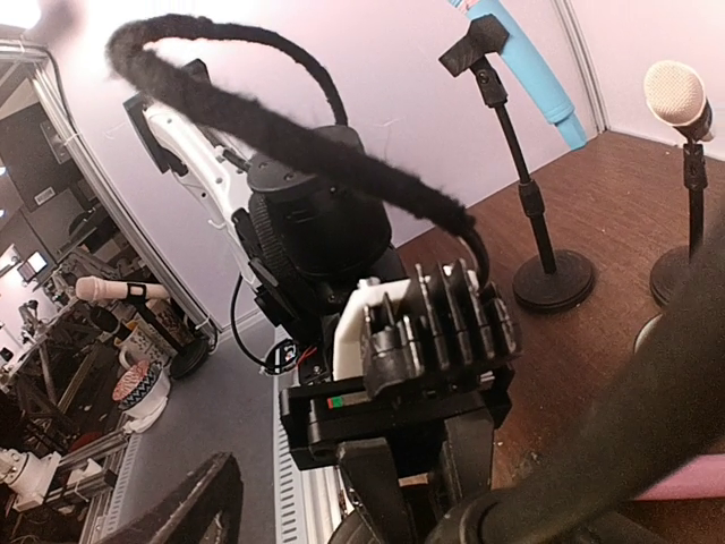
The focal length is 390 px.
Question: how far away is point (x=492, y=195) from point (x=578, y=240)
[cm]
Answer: 26.1 cm

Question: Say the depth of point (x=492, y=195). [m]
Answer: 0.727 m

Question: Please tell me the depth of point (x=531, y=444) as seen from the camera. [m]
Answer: 0.306 m

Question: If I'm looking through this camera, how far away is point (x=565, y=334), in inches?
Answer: 15.1 in

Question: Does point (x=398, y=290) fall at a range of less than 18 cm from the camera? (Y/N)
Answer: Y

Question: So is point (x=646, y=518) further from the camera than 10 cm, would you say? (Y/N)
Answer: Y

